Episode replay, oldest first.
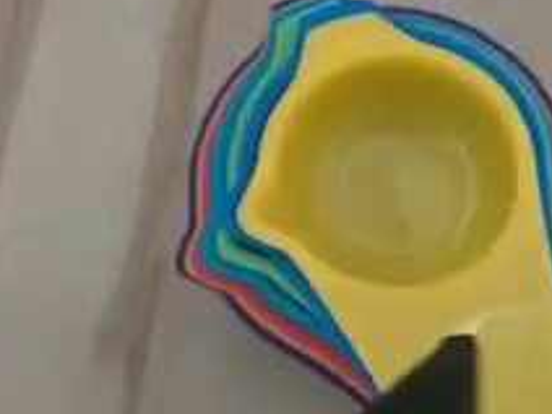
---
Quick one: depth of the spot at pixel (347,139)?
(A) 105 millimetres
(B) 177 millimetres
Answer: B
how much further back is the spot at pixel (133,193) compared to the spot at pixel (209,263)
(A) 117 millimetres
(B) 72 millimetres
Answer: B
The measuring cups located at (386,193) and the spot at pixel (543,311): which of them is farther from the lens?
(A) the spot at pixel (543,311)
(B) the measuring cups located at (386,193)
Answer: B
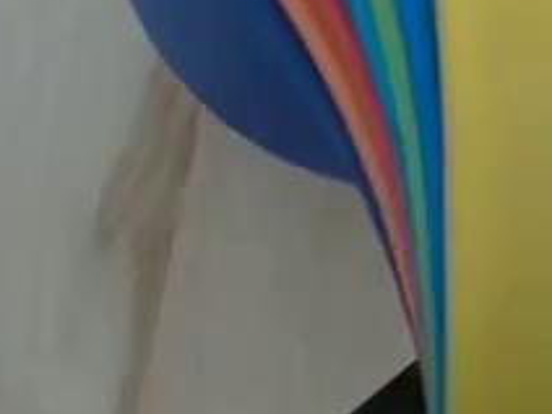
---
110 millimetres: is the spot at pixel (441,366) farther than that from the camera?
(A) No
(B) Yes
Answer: A
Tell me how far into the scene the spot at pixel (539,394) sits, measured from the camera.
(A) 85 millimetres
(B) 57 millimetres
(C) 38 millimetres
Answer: B
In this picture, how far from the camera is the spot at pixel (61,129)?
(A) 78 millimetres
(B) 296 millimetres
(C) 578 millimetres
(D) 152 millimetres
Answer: D
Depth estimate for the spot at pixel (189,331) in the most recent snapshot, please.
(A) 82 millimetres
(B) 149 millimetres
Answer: B
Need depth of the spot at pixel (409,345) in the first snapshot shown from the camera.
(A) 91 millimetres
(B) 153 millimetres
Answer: B
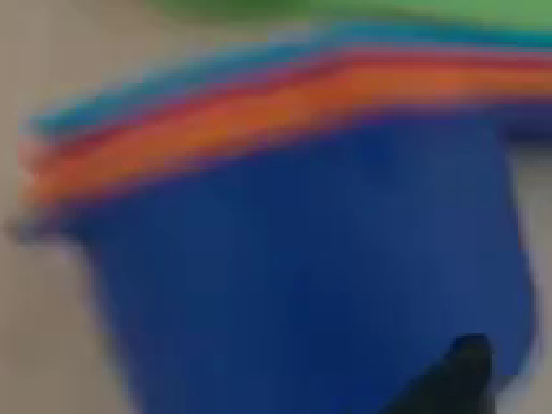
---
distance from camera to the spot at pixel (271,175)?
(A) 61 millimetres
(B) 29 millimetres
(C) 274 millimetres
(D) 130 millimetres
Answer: D
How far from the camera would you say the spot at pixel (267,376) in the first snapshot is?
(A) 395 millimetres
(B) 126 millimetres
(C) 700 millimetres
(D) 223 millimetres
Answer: D
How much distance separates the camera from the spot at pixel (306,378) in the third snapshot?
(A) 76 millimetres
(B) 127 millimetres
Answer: B
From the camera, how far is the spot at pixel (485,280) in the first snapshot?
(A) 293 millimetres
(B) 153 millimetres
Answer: B
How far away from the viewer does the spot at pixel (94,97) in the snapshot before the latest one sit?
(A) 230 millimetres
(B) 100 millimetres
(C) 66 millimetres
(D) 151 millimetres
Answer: D
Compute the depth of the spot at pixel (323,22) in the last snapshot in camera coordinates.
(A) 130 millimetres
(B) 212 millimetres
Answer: B
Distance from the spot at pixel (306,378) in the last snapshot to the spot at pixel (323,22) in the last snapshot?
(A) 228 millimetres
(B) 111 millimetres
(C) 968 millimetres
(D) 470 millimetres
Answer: B
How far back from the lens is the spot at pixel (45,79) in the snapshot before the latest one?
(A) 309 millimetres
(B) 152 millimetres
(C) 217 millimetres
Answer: B
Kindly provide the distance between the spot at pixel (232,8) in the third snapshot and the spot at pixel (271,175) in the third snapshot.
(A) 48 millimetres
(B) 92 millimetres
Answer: B
